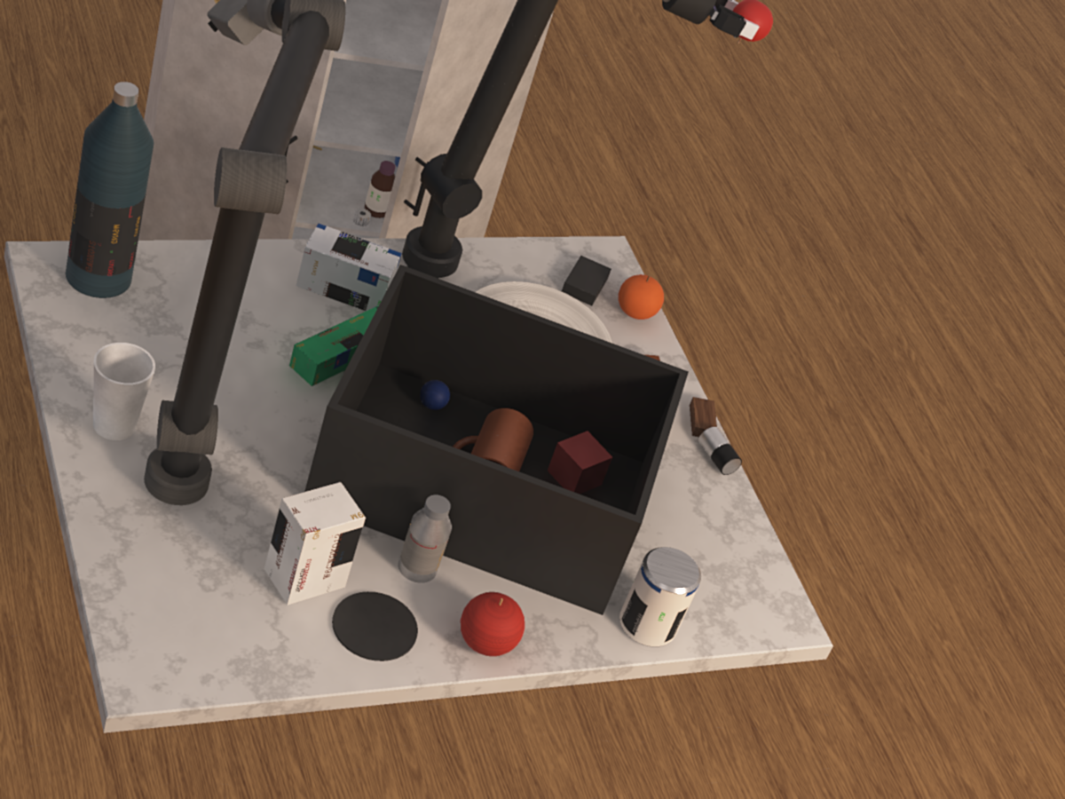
At what distance from the camera does the can at (x=659, y=597) appear?

~247cm

At what distance from the camera does the box at (x=313, y=542) appear?

~237cm

At what distance from the camera does pixel (x=587, y=519) appear?

~245cm

At what distance from the camera does the ball at (x=435, y=394) appear?

~271cm

At what distance from the camera does the coaster at (x=374, y=626) appear?

~244cm

At what distance from the camera does pixel (x=43, y=62) appear?

~451cm

the depth at pixel (x=24, y=392)?

~378cm

